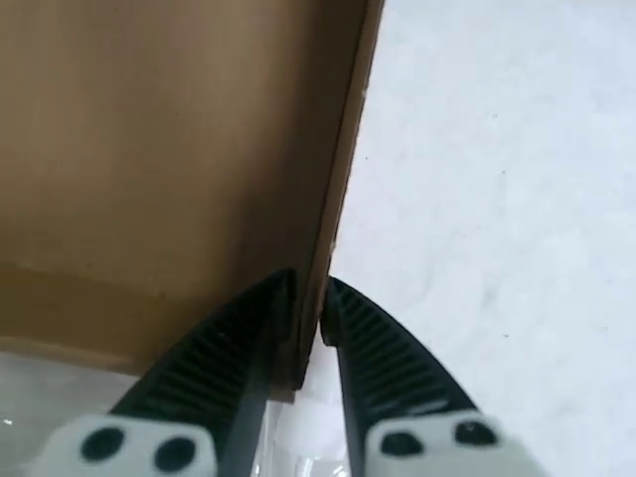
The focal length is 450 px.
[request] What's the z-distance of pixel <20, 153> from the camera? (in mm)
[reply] I'd estimate 160 mm.
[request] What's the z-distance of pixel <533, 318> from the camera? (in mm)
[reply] I'd estimate 169 mm.
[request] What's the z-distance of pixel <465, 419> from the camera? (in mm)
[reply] I'd estimate 81 mm.
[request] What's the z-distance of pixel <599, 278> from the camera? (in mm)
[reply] I'd estimate 173 mm.
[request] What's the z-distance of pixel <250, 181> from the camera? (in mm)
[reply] I'd estimate 165 mm.
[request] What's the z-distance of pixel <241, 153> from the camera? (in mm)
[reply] I'd estimate 165 mm.
